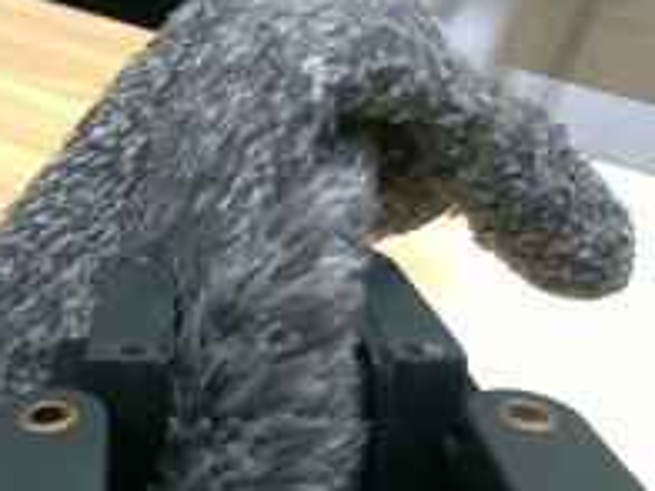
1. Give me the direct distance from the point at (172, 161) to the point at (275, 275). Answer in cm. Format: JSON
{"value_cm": 3}
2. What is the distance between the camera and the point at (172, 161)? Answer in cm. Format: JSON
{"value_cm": 9}
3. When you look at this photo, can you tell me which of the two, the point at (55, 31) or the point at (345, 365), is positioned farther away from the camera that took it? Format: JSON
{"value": "point at (55, 31)"}
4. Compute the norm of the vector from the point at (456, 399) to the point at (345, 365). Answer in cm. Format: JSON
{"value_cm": 1}
